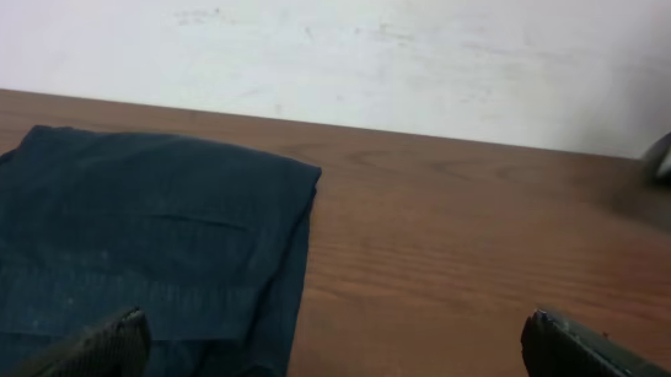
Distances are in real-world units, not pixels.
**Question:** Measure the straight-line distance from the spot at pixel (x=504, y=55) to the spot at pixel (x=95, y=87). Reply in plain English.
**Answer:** Straight-line distance, the spot at pixel (x=504, y=55) to the spot at pixel (x=95, y=87): 59.3 cm.

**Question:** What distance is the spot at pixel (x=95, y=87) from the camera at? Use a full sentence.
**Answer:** The camera is separated from the spot at pixel (x=95, y=87) by 58.7 cm.

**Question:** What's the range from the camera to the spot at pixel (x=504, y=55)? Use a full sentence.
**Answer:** Looking through the camera, the spot at pixel (x=504, y=55) is about 55.5 cm away.

